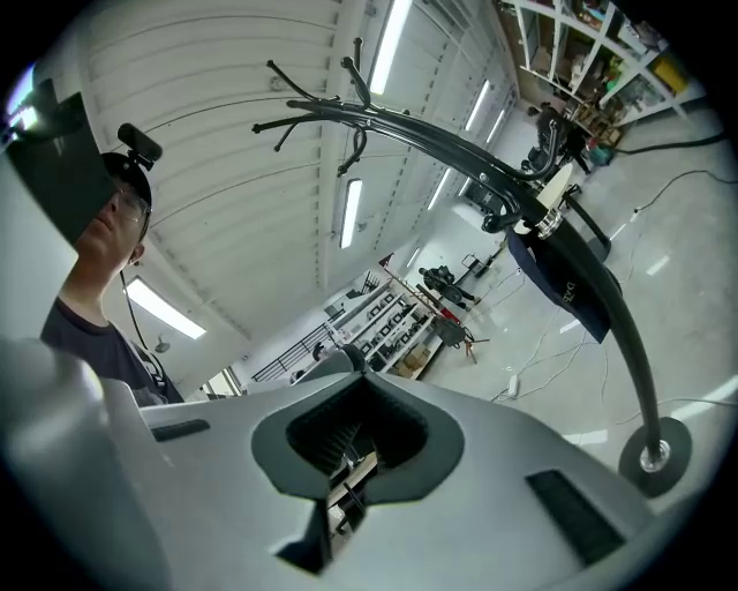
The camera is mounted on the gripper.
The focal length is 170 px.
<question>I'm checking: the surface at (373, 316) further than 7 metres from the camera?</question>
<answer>No.</answer>
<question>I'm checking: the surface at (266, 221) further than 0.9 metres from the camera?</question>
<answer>Yes.</answer>
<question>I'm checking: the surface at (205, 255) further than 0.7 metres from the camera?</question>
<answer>Yes.</answer>
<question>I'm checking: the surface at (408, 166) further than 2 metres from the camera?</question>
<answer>Yes.</answer>
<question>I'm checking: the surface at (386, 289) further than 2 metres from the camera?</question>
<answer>Yes.</answer>
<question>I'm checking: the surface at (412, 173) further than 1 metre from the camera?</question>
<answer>Yes.</answer>
